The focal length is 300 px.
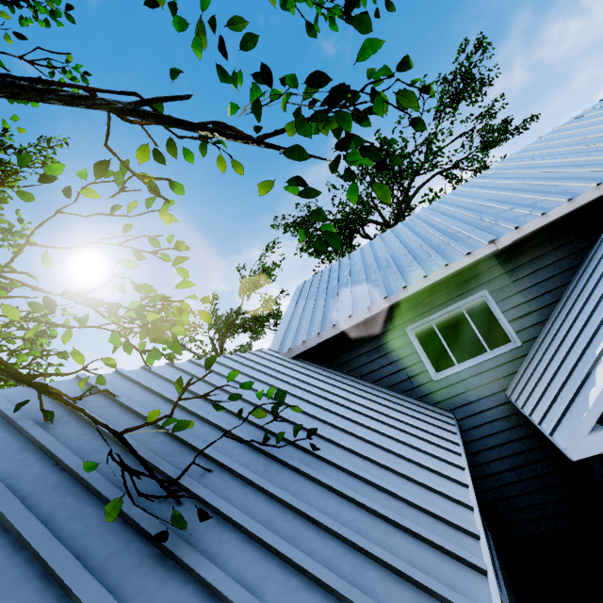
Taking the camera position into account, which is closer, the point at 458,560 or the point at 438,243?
the point at 458,560

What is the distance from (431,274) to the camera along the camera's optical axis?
22.4 ft

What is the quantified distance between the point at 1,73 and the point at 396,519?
14.3 ft

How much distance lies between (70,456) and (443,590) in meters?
3.05

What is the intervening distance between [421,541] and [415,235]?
892cm

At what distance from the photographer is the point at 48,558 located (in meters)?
1.69

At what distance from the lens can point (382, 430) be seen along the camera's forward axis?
4.78 meters

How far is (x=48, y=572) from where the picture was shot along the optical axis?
5.43 feet

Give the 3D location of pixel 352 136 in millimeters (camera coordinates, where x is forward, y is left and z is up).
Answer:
(1750, -298, 960)

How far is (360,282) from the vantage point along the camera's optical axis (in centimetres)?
931

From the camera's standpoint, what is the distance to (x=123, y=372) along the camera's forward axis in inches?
171

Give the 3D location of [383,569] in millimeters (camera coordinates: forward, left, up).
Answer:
(2264, -619, -2013)

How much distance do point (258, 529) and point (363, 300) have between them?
6.28 meters

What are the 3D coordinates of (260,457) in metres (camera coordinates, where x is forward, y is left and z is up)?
(3.27, 0.44, -1.69)

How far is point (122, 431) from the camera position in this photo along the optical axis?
2.42 meters

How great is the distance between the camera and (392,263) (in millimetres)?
8852

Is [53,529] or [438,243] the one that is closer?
[53,529]

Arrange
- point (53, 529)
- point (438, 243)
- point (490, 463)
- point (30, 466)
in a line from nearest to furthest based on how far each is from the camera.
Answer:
point (53, 529)
point (30, 466)
point (490, 463)
point (438, 243)

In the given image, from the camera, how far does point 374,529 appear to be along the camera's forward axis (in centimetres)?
266

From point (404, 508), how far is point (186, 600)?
2.21m

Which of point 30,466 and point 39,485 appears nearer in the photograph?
point 39,485

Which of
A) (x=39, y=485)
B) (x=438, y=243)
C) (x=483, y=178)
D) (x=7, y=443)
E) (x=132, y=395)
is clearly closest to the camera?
(x=39, y=485)

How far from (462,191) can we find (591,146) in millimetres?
3806
